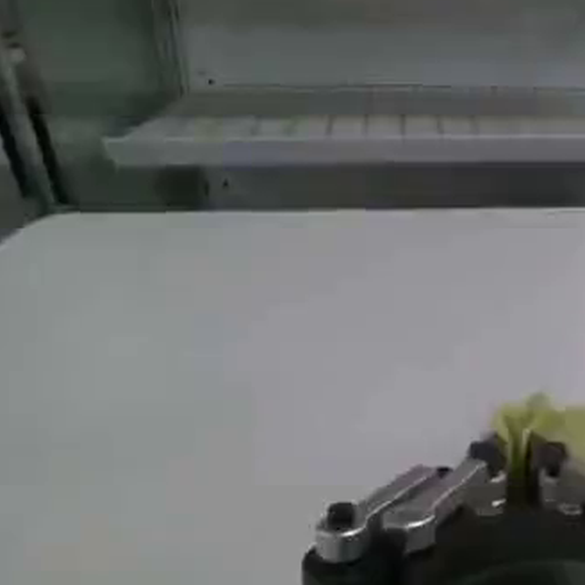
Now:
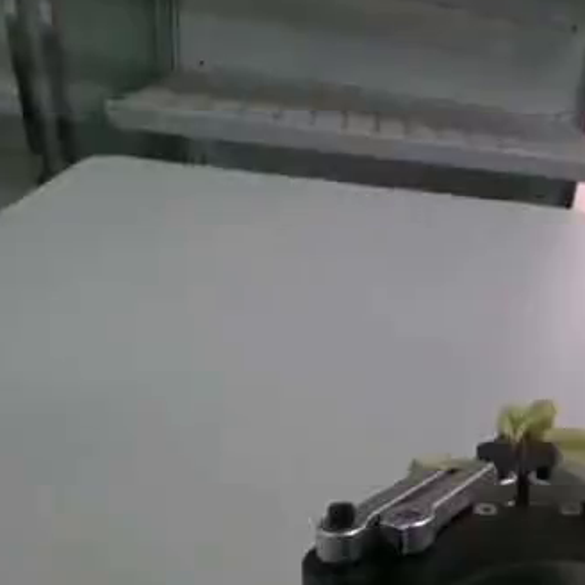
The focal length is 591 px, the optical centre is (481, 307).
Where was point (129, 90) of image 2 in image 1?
[131, 124]
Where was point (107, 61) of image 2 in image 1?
[103, 94]
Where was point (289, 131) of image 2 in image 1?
[306, 145]
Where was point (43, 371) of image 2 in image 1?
out of view
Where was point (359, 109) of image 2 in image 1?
[382, 110]
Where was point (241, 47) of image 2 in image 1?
[250, 58]
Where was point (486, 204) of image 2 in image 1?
[542, 215]
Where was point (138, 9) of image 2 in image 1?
[134, 33]
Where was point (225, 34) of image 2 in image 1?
[232, 47]
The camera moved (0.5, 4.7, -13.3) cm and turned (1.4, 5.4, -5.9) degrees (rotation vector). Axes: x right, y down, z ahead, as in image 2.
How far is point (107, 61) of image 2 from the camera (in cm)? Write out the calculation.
Same point in image 1: (103, 94)
Lens distortion: small
With the camera's turn undone = (103, 94) rotated by (-1.4, -5.4, 5.9) degrees = (49, 54)
Disparity in x = 49 - 107 = -58 px
Pixels from centre = 49 - 481 = -432 px
Depth = (focal length * move right - pixels from centre * move ahead) / disparity = (591 * 0.5 - (-432) * (-13.3)) / (-58) = (295.5 - 5745.6) / (-58) = -5450.1 / (-58) = 94.0 cm
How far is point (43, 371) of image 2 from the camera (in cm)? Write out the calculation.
Same point in image 1: out of view, so can't triangulate
Depth by eye ~ 26.3 cm
